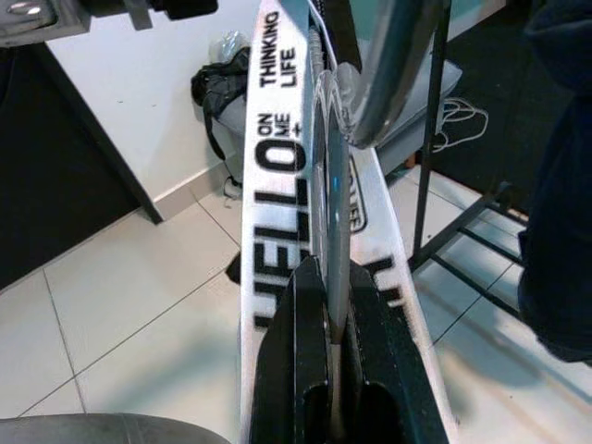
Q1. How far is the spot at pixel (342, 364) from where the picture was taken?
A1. I'd estimate 7.0 cm.

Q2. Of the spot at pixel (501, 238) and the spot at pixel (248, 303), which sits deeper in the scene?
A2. The spot at pixel (501, 238) lies farther out.

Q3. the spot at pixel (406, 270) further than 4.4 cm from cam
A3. yes

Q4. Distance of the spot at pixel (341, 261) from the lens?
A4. It's 7.4 cm away.

